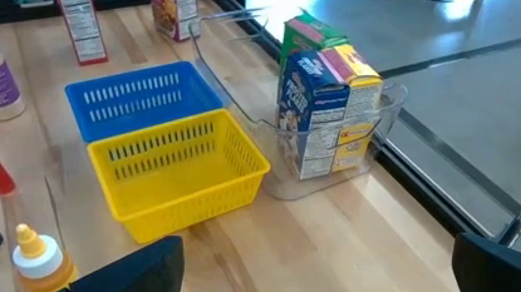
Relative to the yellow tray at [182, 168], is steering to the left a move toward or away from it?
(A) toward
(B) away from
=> (A)
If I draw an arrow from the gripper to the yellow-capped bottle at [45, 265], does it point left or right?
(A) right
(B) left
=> (B)
